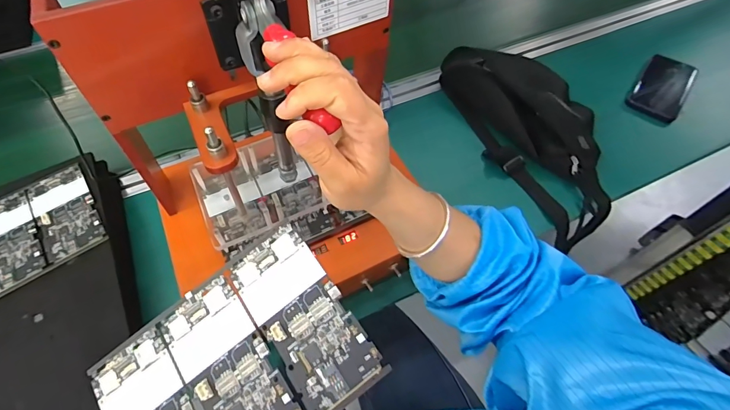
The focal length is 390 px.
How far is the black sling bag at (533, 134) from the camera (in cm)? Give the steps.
Edge pixels: (459, 47), (600, 226)
Physical size ≈ 36.4 cm
Size in pixels = sqrt((600 - 459)^2 + (226 - 47)^2) = 228 px
Depth = focal length * physical size / size in pixels = 390 * 36.4 / 228 = 62.3 cm
